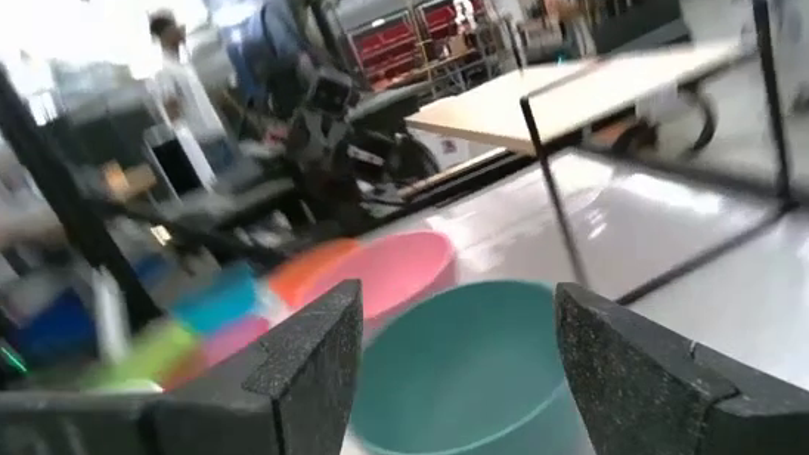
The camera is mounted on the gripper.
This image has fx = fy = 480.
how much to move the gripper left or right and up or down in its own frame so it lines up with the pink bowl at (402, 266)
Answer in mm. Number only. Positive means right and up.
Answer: [-25, -161]
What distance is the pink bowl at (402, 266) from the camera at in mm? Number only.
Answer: 489
